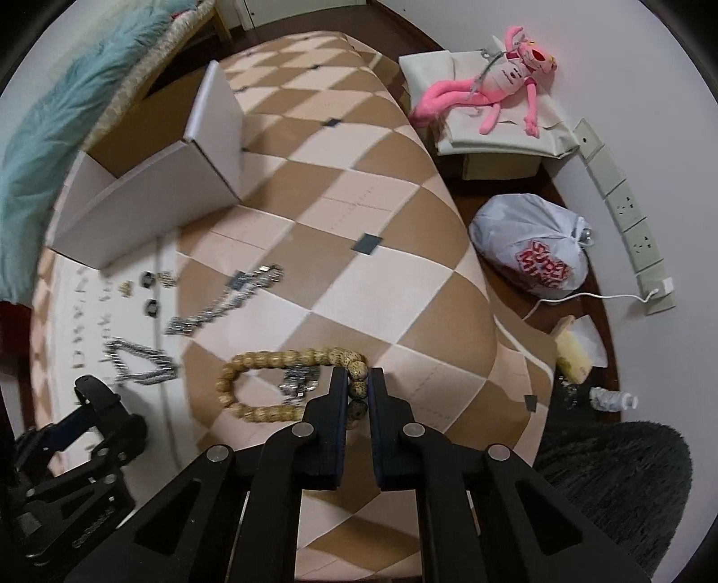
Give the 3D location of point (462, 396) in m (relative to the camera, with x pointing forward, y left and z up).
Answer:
(0.125, -0.053, -0.045)

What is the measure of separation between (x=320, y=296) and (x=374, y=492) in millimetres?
113

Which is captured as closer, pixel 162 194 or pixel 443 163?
pixel 162 194

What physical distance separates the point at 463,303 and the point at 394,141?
5.04 inches

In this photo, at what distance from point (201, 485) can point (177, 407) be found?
5.20 inches

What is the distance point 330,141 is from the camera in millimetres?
184

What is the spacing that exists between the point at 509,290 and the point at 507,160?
0.308 meters

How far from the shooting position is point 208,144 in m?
0.131

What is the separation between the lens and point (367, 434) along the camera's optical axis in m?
0.129

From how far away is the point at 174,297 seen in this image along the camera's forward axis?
6.59 inches

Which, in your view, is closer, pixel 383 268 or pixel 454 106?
pixel 383 268

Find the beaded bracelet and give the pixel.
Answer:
(287, 380)

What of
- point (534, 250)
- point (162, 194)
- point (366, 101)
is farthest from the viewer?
point (534, 250)

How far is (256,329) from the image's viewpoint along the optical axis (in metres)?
0.157

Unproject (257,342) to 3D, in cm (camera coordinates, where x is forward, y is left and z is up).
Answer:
(15.5, 5.8, -2.2)

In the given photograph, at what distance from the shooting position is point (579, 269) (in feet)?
1.337

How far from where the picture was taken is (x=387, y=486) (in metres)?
0.063

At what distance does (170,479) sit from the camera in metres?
0.137
